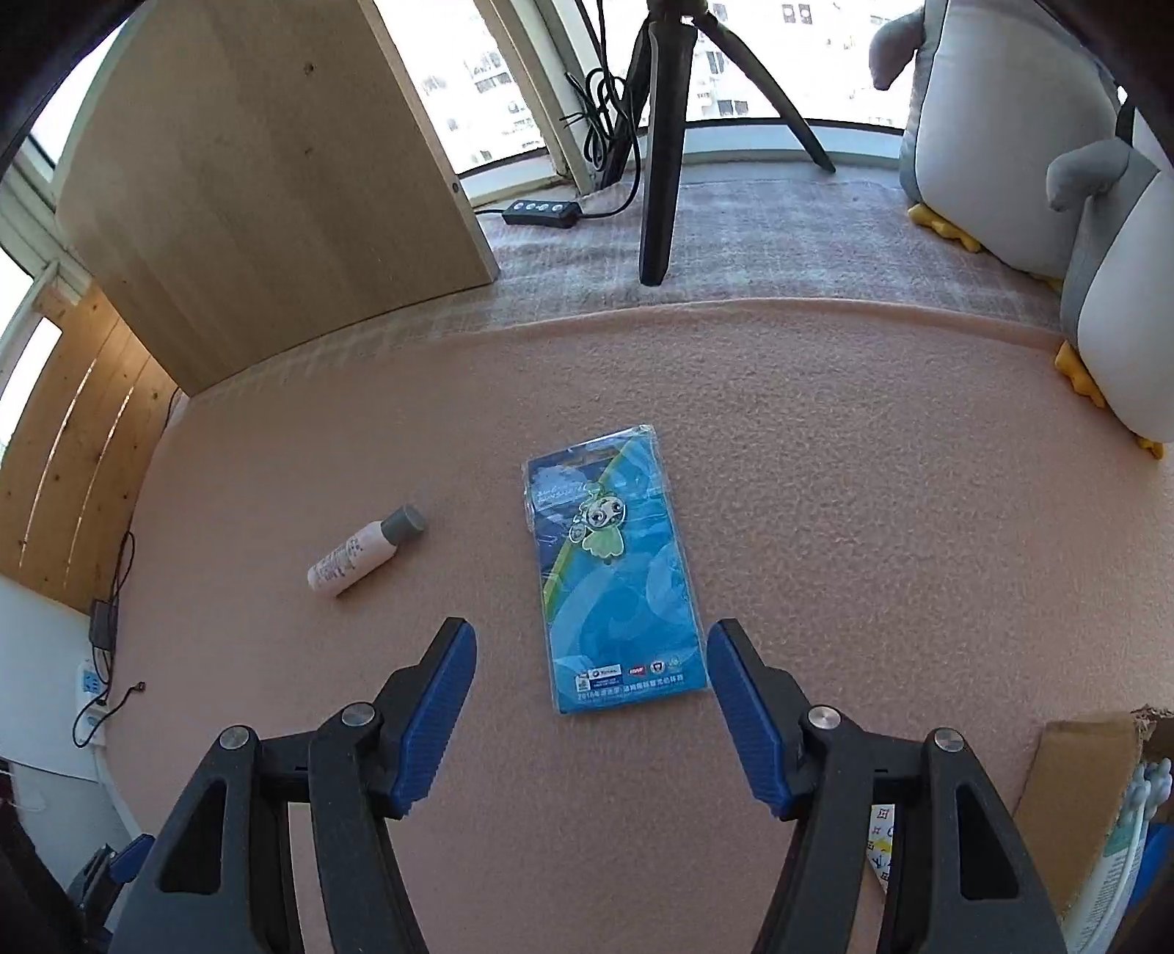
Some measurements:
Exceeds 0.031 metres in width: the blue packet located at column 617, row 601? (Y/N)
Y.
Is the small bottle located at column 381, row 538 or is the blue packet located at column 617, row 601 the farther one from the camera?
The small bottle.
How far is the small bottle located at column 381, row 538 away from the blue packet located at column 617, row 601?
Approximately 0.117 metres.
